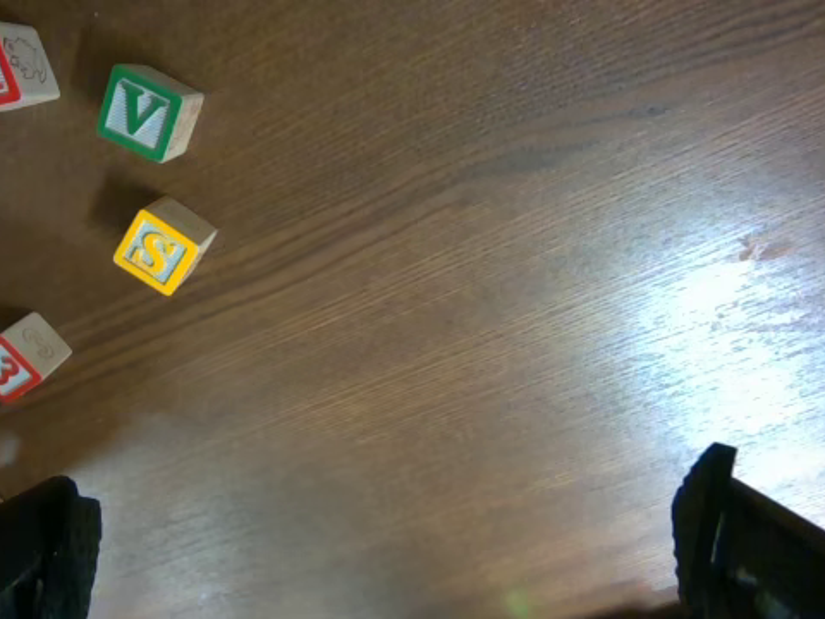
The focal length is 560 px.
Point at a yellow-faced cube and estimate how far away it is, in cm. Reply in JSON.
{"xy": [169, 238], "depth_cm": 24.8}
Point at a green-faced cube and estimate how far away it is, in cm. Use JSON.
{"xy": [150, 105], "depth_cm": 22.6}
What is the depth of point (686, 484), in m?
0.090
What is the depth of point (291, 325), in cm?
29.7
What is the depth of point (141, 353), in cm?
30.7
